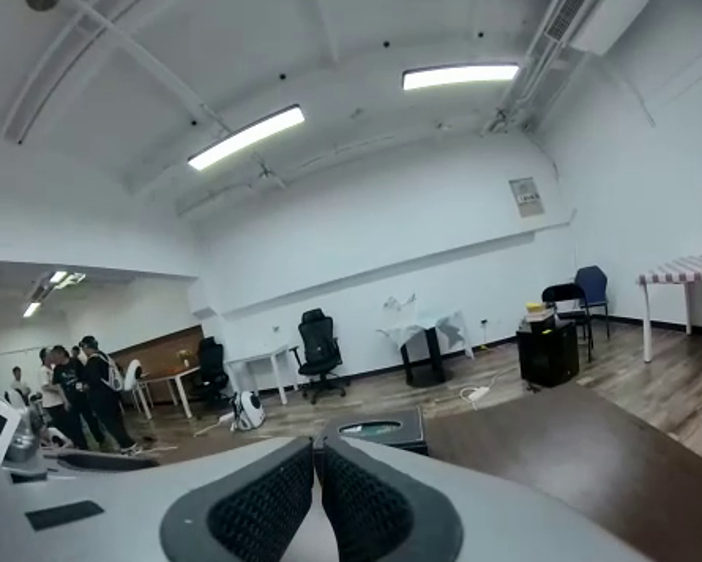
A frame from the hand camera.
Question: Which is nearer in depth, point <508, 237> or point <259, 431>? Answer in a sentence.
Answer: Point <259, 431> is in front.

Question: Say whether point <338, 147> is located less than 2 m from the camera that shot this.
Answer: nope

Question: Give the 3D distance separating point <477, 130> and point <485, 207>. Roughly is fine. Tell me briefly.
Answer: About 1.3 m.

